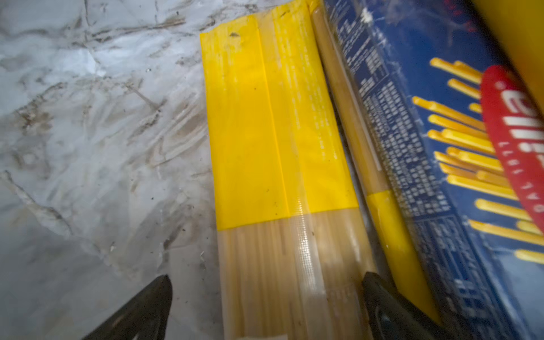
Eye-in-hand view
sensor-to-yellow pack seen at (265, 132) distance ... 10.9 cm
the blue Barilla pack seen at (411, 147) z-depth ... 8.0 cm
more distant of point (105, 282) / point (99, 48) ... Point (99, 48)
